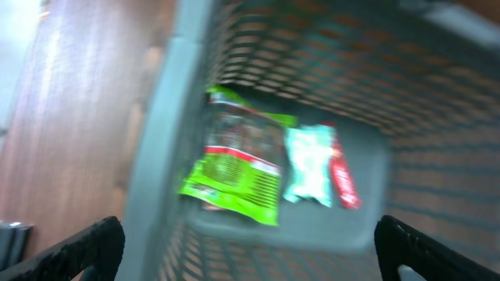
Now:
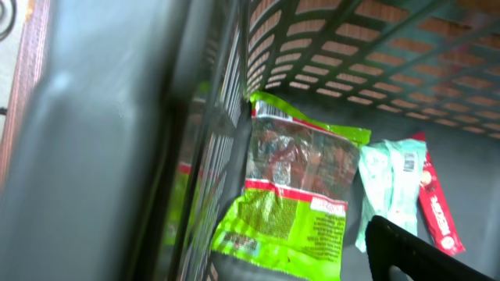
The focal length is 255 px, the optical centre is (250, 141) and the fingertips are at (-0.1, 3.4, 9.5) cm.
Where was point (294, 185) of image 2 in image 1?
[242, 150]
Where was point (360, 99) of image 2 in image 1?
[286, 94]
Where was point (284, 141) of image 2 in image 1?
[236, 120]
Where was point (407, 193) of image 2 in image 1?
[320, 161]
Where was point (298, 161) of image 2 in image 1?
[246, 135]
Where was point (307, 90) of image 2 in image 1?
[251, 87]
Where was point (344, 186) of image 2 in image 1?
[277, 154]
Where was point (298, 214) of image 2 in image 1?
[245, 170]
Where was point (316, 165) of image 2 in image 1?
[257, 138]
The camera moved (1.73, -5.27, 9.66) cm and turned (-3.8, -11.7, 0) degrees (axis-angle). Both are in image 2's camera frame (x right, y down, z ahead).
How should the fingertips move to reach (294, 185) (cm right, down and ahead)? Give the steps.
Same point in image 1: (242, 150)
Lens distortion: small
Corrected for the turn = (242, 150) rotated by (3.8, 11.7, 0) degrees = (295, 133)
Shift in y = 133 - 185 = -52 px
Pixels from centre = 133 - 141 = -8 px
Depth = (focal length × move down - pixels from centre × move ahead) / shift = (255 × (-5.27) - (-8) × 9.66) / (-52) = (-1343.85 - (-77.28)) / (-52) = -1266.57 / (-52) = 24.4 cm
Right of the camera = (x - centre x) × depth / focal length = (294 - 250) × 24.4 / 255 = 4.2 cm
Down from the camera = (y - centre y) × depth / focal length = (185 - 141) × 24.4 / 255 = 4.2 cm
From the fingertips = (right, down, depth) - fingertips = (4.2, 4.2, 24.4) - (-0.1, 3.4, 9.5) = (4.3, 0.8, 14.9) cm
Between the fingers? no
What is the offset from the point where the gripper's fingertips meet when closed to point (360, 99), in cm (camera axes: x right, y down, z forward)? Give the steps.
Same point in image 1: (286, 94)
Lens distortion: small
Corrected for the turn = (286, 94) rotated by (3.8, 11.7, 0) degrees = (343, 73)
Shift in y = 73 - 99 = -26 px
Pixels from centre = 73 - 141 = -68 px
Depth = (focal length × move down - pixels from centre × move ahead) / shift = (255 × (-5.27) - (-68) × 9.66) / (-26) = (-1343.85 - (-656.88)) / (-26) = -686.97 / (-26) = 26.4 cm
Right of the camera = (x - centre x) × depth / focal length = (360 - 250) × 26.4 / 255 = 11.4 cm
Down from the camera = (y - centre y) × depth / focal length = (99 - 141) × 26.4 / 255 = -4.3 cm
From the fingertips = (right, down, depth) - fingertips = (11.4, -4.3, 26.4) - (-0.1, 3.4, 9.5) = (11.5, -7.7, 16.9) cm
Between the fingers? no
